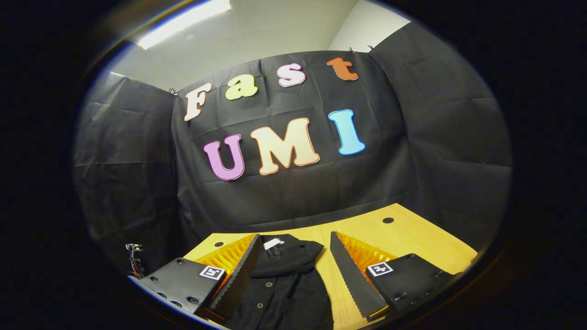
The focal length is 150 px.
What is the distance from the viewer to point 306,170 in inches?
33.76

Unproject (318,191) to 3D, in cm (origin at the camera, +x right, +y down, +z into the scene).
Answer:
(16.7, 7.9, 87.0)

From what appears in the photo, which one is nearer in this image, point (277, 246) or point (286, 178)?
point (277, 246)

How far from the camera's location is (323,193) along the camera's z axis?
86.9 centimetres

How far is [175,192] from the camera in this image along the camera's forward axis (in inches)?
35.37

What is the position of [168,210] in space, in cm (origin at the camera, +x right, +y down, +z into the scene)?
(-85.5, 24.9, 78.8)

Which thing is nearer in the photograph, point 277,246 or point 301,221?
point 277,246

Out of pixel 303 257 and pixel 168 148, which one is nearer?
pixel 303 257

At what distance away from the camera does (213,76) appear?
2.838ft

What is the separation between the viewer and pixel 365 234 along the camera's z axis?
0.504m

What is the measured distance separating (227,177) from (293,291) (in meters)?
0.807

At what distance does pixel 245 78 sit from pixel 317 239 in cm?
123.1

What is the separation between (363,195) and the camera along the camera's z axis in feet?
2.805

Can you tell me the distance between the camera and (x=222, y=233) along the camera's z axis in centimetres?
78.2

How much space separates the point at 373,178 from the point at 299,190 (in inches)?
18.41

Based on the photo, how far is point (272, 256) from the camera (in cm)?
51.2

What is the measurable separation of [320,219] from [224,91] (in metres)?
1.214
